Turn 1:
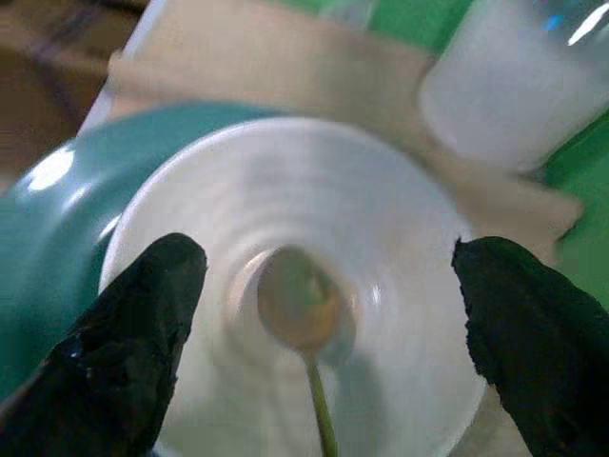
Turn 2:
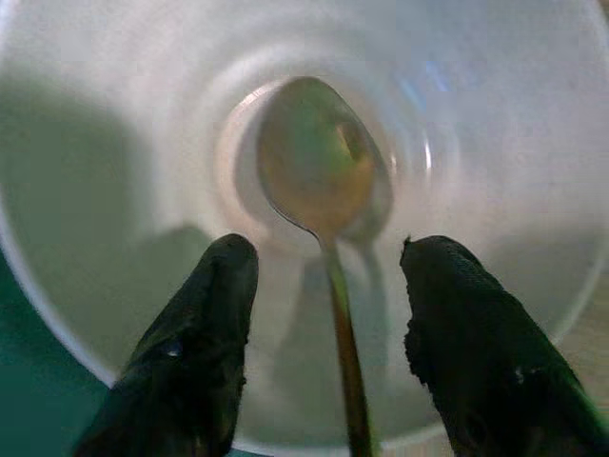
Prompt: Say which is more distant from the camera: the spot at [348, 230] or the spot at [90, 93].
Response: The more distant is the spot at [348, 230].

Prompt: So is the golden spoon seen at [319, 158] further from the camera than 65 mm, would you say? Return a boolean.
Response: true

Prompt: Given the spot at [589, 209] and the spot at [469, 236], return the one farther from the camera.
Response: That would be the spot at [469, 236].

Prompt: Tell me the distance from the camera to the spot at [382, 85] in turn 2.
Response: That's 138 mm.

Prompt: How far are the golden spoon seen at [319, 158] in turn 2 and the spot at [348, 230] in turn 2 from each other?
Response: Straight line: 27 mm.

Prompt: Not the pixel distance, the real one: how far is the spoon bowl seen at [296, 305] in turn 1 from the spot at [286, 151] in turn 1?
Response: Just about 74 mm.

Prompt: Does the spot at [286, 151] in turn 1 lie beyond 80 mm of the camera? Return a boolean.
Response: true

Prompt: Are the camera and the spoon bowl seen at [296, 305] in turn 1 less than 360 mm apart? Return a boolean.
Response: true

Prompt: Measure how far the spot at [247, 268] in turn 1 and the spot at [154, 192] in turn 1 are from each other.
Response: ~64 mm

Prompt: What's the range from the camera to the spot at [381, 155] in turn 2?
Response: Roughly 144 mm from the viewpoint.

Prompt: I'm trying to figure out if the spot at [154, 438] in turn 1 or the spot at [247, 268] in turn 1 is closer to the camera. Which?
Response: It looks like the spot at [154, 438] in turn 1 is nearer.

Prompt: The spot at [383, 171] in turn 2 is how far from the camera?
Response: Roughly 144 mm from the viewpoint.

